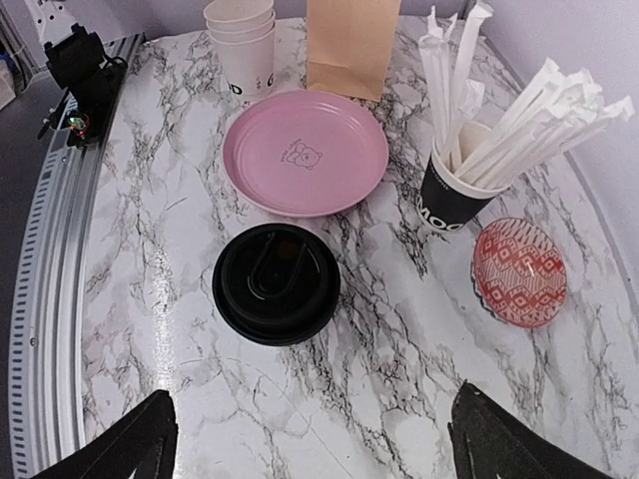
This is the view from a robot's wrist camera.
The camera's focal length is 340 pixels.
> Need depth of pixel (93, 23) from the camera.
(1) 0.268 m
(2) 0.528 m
2
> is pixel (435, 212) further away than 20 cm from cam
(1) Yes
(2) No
1
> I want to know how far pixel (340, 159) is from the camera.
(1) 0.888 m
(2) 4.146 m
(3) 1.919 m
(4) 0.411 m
4
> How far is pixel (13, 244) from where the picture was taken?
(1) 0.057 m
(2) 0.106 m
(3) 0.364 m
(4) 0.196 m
3
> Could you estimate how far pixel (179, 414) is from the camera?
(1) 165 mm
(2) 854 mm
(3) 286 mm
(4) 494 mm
3
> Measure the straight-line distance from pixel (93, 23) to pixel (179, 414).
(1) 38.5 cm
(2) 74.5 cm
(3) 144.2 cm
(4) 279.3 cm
2
